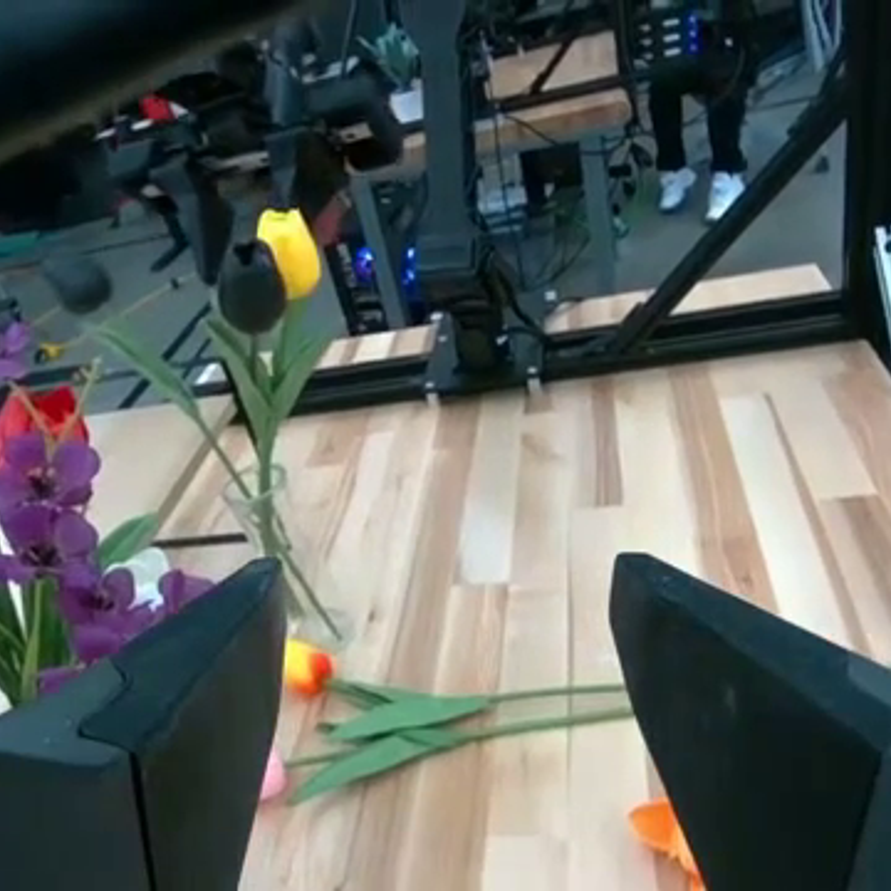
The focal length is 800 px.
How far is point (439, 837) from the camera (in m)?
0.443
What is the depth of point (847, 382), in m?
0.690
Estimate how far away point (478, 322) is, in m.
0.813
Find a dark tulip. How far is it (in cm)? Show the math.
Pixel: (253, 295)
Edge pixels: (252, 241), (252, 332)
Apparent size = 332 - 241 = 91 px
Actual size ≈ 4.5 cm
Depth = focal length * actual size / apparent size = 800 * 4.5 / 91 = 39.6 cm
